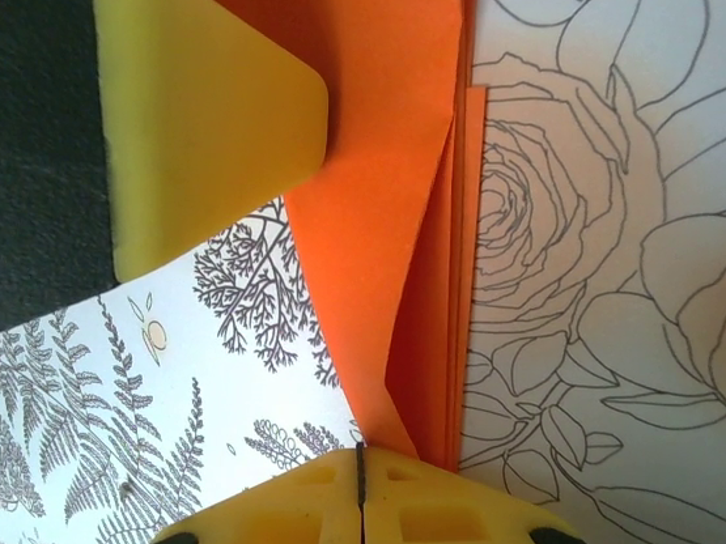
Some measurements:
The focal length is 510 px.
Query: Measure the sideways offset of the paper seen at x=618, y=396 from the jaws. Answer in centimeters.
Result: right: 3.4 centimeters
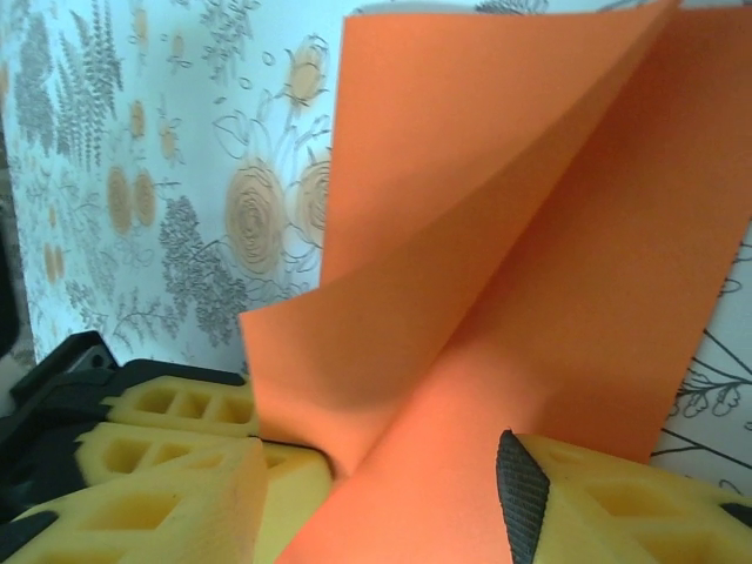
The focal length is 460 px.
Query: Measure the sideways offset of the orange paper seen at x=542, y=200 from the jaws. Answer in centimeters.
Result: right: 3.1 centimeters
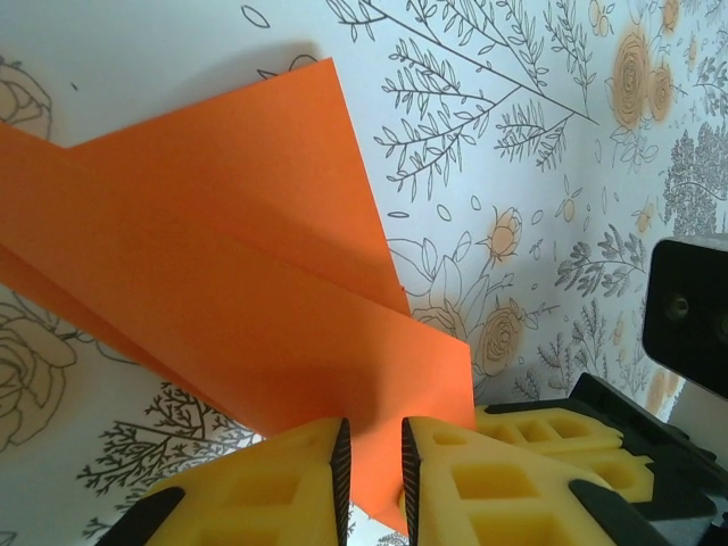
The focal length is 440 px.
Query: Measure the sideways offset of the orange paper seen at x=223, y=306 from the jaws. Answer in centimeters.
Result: left: 2.7 centimeters
